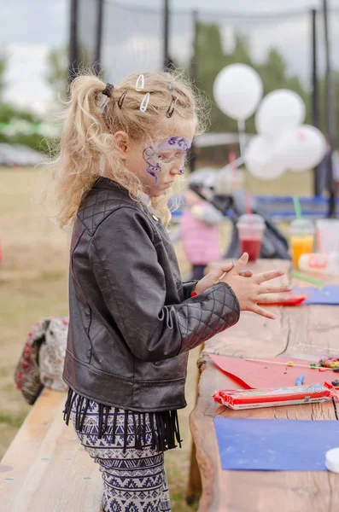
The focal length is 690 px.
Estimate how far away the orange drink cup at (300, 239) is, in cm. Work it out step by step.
Edges: (295, 218), (297, 267)
True span ~ 25.4 cm
Span in the image = sqrt((297 - 295)**2 + (267 - 218)**2) = 49 px
Distance from the camera = focal length * true span / span in the image = 690 * 25.4 / 49 = 357.7 cm
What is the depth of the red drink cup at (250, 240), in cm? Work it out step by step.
Edges: (258, 215), (249, 261)
True span ~ 25.1 cm
Span in the image = sqrt((258 - 249)**2 + (261 - 215)**2) = 47 px
Distance from the camera = focal length * true span / span in the image = 690 * 25.1 / 47 = 368.5 cm
